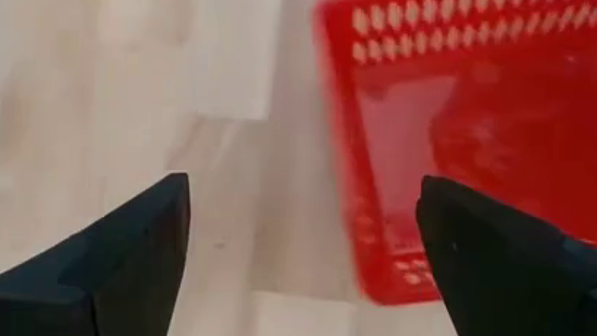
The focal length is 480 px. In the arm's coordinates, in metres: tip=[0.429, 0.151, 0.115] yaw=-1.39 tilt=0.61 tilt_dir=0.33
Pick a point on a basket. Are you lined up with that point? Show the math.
Basket: pixel (519, 121)
Spot straight below the gripper: (311, 209)
Gap right in the picture ~ 0.098 m
Gap up in the picture ~ 0.040 m
Picture right, in the arm's axes = (cos(yaw), sin(yaw)) = (cos(-1.39), sin(-1.39)) = (0.180, -0.984)
Picture up, in the arm's axes = (-sin(yaw), cos(yaw)) = (0.984, 0.180)
Move = gap right * picture right + gap up * picture up = 0.098 * (0.180, -0.984) + 0.040 * (0.984, 0.180) = (0.057, -0.089) m
Target = tip + move = (0.429, 0.151) + (0.057, -0.089) = (0.486, 0.062) m
Length of the move = sqrt(0.057**2 + (-0.089)**2) = 0.106 m
Lined up (within 0.02 m)? 0.106 >= 0.02, so no
